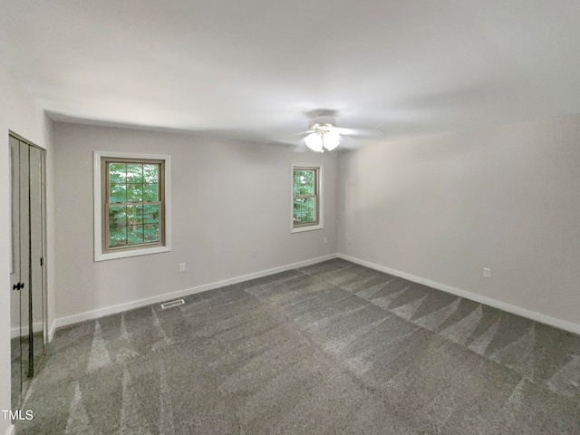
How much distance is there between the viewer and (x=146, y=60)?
155 centimetres

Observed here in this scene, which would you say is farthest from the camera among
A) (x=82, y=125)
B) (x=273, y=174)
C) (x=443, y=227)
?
(x=273, y=174)

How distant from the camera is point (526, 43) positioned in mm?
1374

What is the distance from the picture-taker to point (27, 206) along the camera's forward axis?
6.94 ft

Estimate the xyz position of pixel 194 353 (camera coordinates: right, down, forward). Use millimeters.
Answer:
(-926, 1322, 2498)

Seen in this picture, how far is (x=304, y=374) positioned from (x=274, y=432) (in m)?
0.58

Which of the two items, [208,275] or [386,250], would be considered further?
[386,250]

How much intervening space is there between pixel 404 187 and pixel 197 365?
396cm

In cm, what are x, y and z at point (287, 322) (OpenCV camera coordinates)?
(-3, 125, 308)

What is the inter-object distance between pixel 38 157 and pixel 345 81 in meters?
2.79

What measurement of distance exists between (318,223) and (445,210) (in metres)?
2.40

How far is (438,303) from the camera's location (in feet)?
11.6

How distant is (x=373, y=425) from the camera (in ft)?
5.68

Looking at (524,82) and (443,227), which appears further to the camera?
(443,227)

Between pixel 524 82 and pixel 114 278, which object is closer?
pixel 524 82

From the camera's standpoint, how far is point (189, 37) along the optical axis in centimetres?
132

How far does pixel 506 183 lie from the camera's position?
3268mm

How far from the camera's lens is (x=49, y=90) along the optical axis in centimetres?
203

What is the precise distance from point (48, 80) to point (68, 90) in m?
0.18

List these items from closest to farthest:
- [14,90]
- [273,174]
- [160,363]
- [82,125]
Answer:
[14,90], [160,363], [82,125], [273,174]

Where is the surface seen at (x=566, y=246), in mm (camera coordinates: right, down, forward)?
(3077, 317, 2865)

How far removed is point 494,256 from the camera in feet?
11.2

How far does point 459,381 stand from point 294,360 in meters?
1.38
